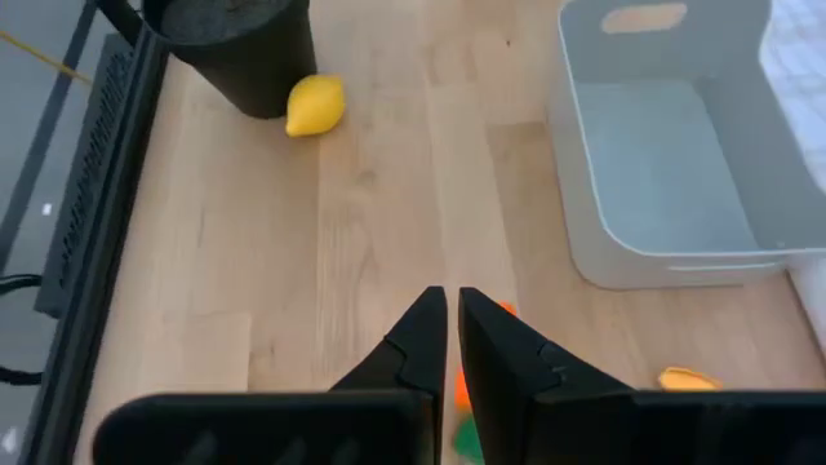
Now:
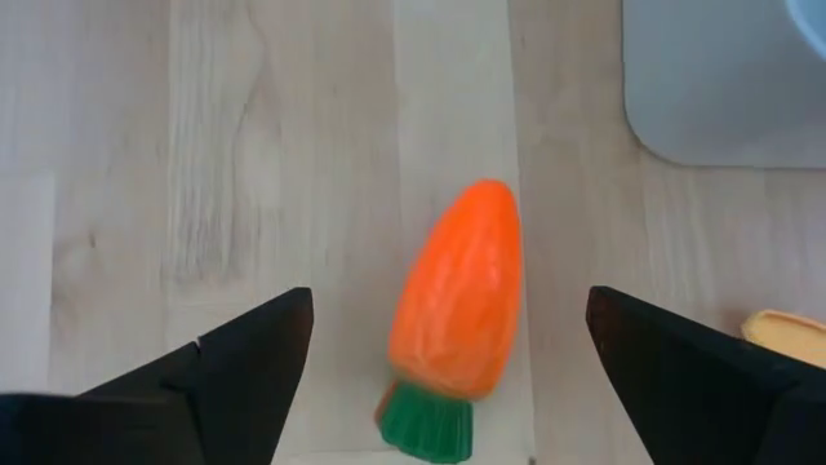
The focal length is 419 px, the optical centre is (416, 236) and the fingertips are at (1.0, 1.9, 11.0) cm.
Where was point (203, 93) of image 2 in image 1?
[336, 264]
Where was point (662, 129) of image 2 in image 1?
[594, 270]
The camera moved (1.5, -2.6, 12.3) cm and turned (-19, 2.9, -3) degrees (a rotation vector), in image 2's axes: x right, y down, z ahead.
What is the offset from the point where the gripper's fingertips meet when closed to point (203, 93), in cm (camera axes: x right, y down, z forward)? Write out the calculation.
Match in image 1: (336, 264)
Lens distortion: small
Corrected for the turn = (336, 264) rotated by (19, -2.9, 3) degrees = (313, 117)
Disparity in x = 313 - 203 = 110 px
Pixels from centre = 313 - 416 = -103 px
Depth = (focal length * move right - pixels from centre * move ahead) / disparity = (419 * 1.5 - (-103) * 12.3) / 110 = (628.5 - (-1266.9)) / 110 = 1895.4 / 110 = 17.2 cm
Right of the camera = (x - centre x) * depth / focal length = (203 - 416) * 17.2 / 419 = -8.7 cm
Down from the camera = (y - centre y) * depth / focal length = (93 - 236) * 17.2 / 419 = -5.9 cm
Offset = (right, down, depth) - fingertips = (-8.7, -5.9, 17.2) - (1.0, 1.9, 11.0) = (-9.7, -7.8, 6.2) cm
Would closing now pinch that exact spot? no
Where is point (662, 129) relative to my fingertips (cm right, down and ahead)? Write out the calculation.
Match in image 1: (594, 270)
Lens distortion: small
Corrected for the turn = (594, 270) rotated by (19, -2.9, 3) degrees = (575, 138)
Disparity in x = 575 - 662 = -87 px
Pixels from centre = 575 - 416 = 159 px
Depth = (focal length * move right - pixels from centre * move ahead) / disparity = (419 * 1.5 - 159 * 12.3) / (-87) = (628.5 - 1955.7) / (-87) = -1327.2 / (-87) = 15.3 cm
Right of the camera = (x - centre x) * depth / focal length = (662 - 416) * 15.3 / 419 = 9.0 cm
Down from the camera = (y - centre y) * depth / focal length = (129 - 236) * 15.3 / 419 = -3.9 cm
Offset = (right, down, depth) - fingertips = (9.0, -3.9, 15.3) - (1.0, 1.9, 11.0) = (8.0, -5.8, 4.3) cm
Would closing now pinch that exact spot? no
